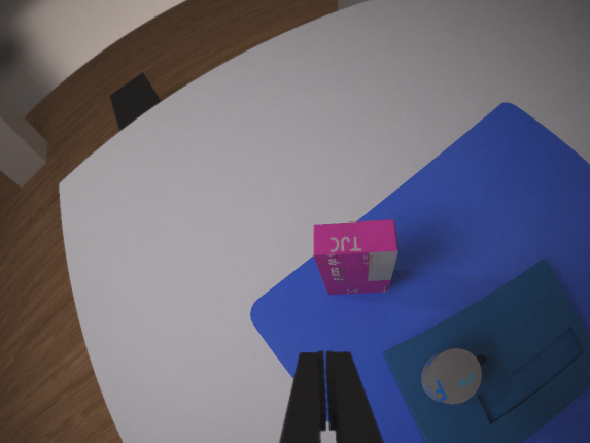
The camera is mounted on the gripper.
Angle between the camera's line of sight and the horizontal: 59°
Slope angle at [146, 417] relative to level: 0°
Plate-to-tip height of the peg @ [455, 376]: 1 inch
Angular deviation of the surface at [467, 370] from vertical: 90°
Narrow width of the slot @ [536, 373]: 1 inch
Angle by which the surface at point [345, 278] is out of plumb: 0°
